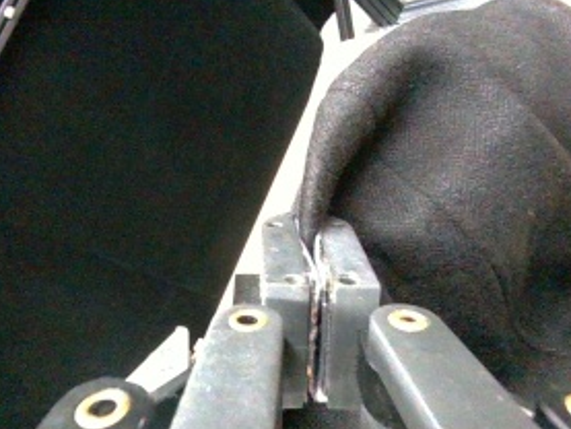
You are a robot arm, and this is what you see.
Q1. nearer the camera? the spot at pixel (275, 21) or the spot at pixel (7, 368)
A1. The spot at pixel (7, 368) is closest.

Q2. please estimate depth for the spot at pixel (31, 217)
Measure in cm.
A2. Somewhere near 112.2 centimetres.

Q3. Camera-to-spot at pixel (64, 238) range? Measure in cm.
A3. Looks like 117.8 centimetres.

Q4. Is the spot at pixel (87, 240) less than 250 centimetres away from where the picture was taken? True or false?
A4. True.

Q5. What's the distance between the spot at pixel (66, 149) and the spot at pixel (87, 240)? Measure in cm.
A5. They're about 25.2 centimetres apart.

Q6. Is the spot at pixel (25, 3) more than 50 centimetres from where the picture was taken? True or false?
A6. True.

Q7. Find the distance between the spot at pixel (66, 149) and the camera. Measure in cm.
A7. Estimated at 113.8 centimetres.

